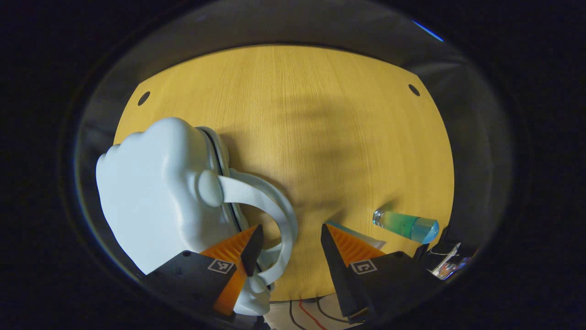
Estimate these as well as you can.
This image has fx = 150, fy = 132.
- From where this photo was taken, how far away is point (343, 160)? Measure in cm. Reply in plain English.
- Relative to the camera, point (343, 160) sits at a depth of 22.6 cm.
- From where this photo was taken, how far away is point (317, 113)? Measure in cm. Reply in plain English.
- Relative to the camera, point (317, 113) sits at a depth of 22.9 cm.
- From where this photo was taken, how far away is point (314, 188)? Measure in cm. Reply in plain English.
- Relative to the camera, point (314, 188) sits at a depth of 21.6 cm.
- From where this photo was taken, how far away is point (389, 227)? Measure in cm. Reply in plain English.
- Relative to the camera, point (389, 227) sits at a depth of 17.7 cm.
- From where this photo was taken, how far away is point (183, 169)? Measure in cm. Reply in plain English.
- Relative to the camera, point (183, 169) sits at a depth of 9.3 cm.
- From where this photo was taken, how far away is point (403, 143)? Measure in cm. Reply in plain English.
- Relative to the camera, point (403, 143) sits at a depth of 24.4 cm.
